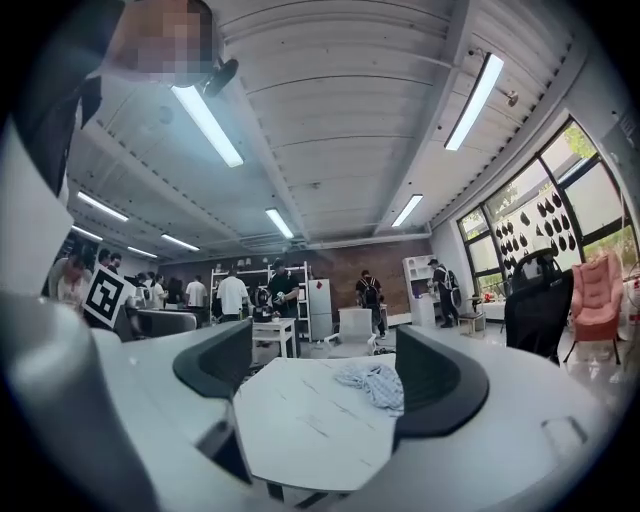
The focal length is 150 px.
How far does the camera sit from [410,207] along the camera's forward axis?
2.537 m

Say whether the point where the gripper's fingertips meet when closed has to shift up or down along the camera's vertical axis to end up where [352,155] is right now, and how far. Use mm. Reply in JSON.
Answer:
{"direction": "up", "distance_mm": 1372}

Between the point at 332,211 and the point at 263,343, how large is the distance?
11.451 ft

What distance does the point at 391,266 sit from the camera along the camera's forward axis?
4.198 m

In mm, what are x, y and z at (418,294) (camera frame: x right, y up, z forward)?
(2580, -1187, 3648)

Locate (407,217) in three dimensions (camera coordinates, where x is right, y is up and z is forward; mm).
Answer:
(2226, 898, 3680)

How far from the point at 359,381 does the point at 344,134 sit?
219.9 cm

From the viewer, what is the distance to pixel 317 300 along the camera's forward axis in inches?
140.30

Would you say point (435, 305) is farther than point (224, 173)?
Yes

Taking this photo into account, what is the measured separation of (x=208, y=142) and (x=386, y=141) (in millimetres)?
2268

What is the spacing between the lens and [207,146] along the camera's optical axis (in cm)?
140.6

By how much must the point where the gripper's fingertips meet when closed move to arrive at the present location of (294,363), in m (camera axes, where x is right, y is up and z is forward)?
(-0.156, -0.570, 0.608)

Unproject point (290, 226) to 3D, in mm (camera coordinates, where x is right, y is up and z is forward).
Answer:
(-829, 611, 3657)

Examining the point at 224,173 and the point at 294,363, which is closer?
the point at 294,363

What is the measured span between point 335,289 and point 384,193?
9.125ft

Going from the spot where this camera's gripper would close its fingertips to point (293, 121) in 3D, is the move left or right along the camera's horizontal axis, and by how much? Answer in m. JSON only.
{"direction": "left", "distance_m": 0.328}

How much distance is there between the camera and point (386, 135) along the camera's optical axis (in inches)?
60.66

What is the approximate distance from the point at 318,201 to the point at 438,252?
12.531 feet

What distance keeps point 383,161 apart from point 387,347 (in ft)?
10.504

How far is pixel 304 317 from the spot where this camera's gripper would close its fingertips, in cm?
378.6

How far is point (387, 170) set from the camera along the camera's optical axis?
6.999ft

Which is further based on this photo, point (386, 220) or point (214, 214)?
point (386, 220)

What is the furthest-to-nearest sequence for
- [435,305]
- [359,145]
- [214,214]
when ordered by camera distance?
[435,305], [214,214], [359,145]

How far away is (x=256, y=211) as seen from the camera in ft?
9.723

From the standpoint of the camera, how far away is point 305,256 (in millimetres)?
4516

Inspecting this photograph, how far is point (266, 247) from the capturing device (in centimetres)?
422.1

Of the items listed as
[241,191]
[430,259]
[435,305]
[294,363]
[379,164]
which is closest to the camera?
[294,363]
